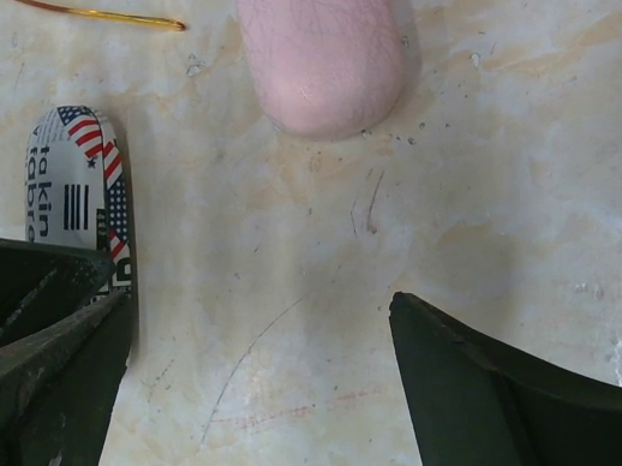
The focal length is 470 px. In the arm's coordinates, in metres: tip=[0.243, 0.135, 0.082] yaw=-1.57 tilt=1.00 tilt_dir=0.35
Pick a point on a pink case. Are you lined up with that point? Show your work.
Pink case: at (326, 58)
Going straight down, the gripper lands at: (340, 287)
Offset right in the picture ≈ 0.008 m (measured in the arm's xy plane; from this camera angle, the point appears left of the landing spot)
Offset up in the picture ≈ 0.089 m
Picture right, in the arm's axes = (cos(yaw), sin(yaw)) = (cos(-1.57), sin(-1.57)) = (0.001, -1.000)
Picture up, in the arm's axes = (-sin(yaw), cos(yaw)) = (1.000, 0.001)
Move = offset right × picture right + offset up × picture up = 0.008 × (0.001, -1.000) + 0.089 × (1.000, 0.001) = (0.089, -0.008) m
Goal = tip + move = (0.243, 0.135) + (0.089, -0.008) = (0.332, 0.127) m
Length of the move = √(0.089² + (-0.008)²) = 0.089 m
Lined up (within 0.02 m)? 0.089 ≥ 0.02, so no
